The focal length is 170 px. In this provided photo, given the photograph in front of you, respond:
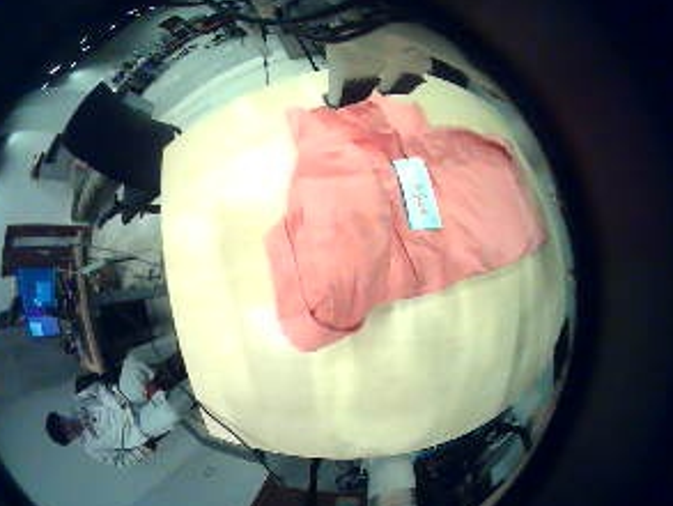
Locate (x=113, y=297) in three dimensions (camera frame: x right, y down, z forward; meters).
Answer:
(-1.091, 0.159, 0.350)

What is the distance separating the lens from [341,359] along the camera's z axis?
0.215 metres

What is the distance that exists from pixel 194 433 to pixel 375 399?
225.7cm

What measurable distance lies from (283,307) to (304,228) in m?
0.083

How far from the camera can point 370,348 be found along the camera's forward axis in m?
0.217

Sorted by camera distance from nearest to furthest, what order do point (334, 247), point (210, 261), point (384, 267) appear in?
point (334, 247), point (384, 267), point (210, 261)

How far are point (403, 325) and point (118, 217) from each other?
3.063m

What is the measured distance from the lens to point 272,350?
214 millimetres

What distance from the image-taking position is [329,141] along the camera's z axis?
0.195 metres

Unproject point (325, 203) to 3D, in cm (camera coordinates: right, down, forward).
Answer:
(-0.9, -4.8, 17.3)

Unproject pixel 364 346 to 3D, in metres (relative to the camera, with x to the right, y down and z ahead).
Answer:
(0.044, 0.120, 0.217)

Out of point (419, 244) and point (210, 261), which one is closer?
point (419, 244)

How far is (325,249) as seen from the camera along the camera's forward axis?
0.508 feet

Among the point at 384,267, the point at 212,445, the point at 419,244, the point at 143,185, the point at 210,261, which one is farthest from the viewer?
the point at 212,445

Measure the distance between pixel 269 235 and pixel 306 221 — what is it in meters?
0.072

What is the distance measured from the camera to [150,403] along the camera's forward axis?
29.9 centimetres

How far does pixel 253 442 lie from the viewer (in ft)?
0.604

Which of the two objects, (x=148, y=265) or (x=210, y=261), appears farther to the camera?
(x=148, y=265)

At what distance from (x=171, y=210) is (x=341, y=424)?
0.518 m

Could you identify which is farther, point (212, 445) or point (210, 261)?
point (212, 445)

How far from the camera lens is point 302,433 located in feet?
0.637

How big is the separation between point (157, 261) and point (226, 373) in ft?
5.267

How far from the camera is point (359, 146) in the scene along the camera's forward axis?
20.6cm
